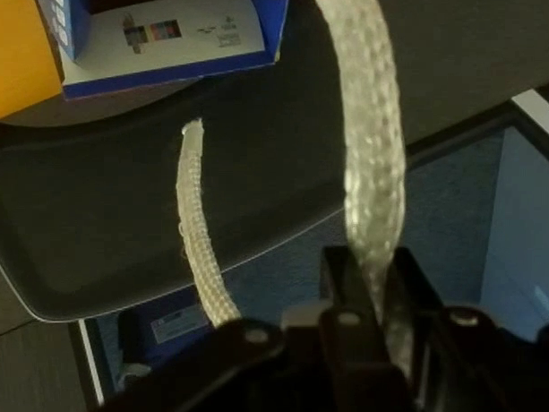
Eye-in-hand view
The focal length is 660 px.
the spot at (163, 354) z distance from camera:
92.8 inches
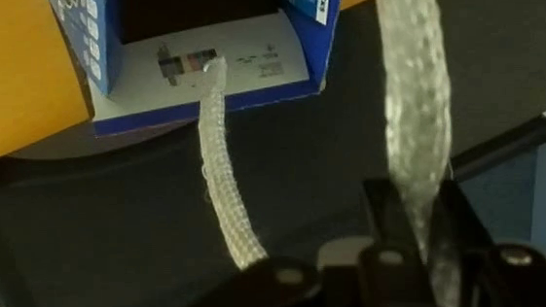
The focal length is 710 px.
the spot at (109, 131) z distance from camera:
18.0 inches
